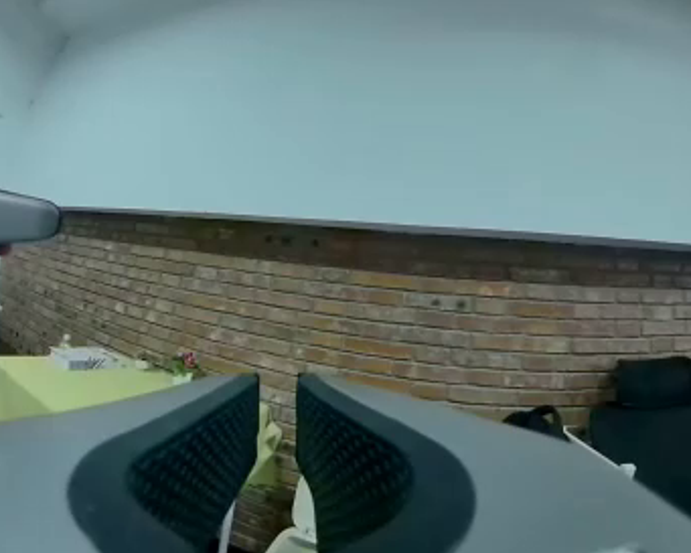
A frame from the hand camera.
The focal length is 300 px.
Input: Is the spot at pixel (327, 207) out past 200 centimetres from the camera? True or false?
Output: false
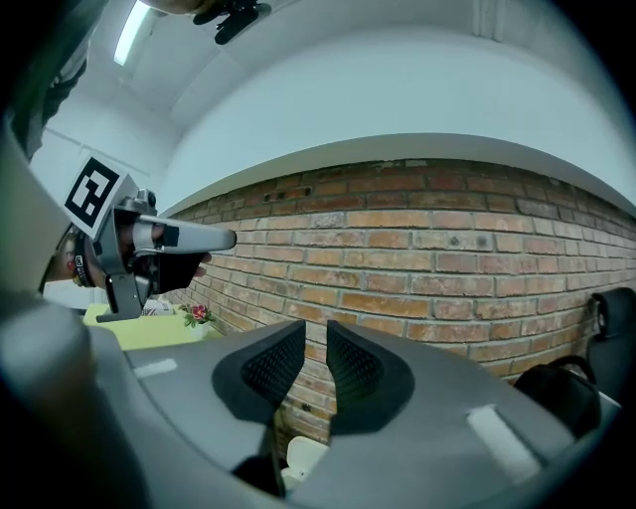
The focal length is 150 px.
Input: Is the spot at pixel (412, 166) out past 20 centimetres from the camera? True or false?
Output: true
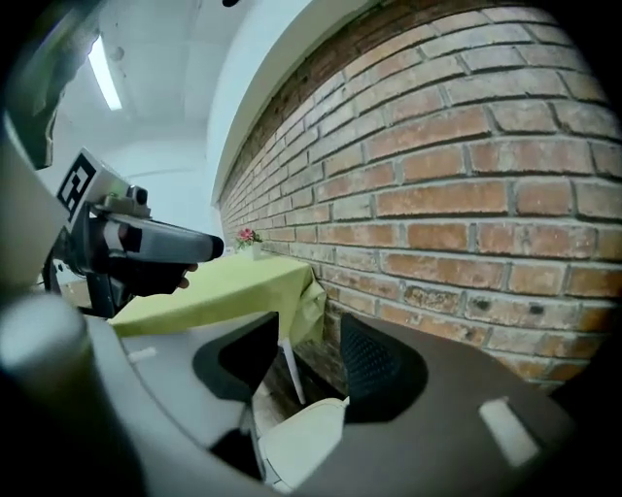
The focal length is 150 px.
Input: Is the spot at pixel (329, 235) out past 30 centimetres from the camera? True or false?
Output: true
